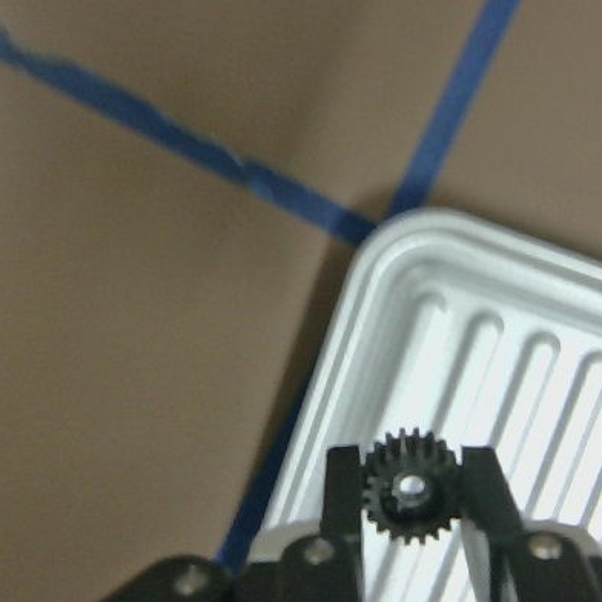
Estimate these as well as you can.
How much jaw opening does the small black toothed bearing gear require? (in m)
0.018 m
From where this photo was taken, how far away is the small black toothed bearing gear? (in m)
0.144 m
